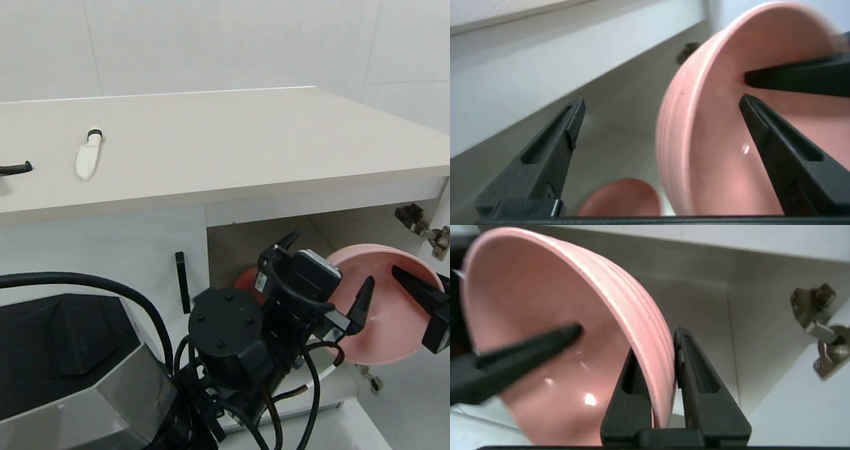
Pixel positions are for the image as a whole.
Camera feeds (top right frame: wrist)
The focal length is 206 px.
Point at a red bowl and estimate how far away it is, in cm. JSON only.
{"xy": [622, 197], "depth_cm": 38.9}
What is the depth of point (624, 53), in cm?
19.5
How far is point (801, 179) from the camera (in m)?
0.08
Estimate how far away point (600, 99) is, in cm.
58.2
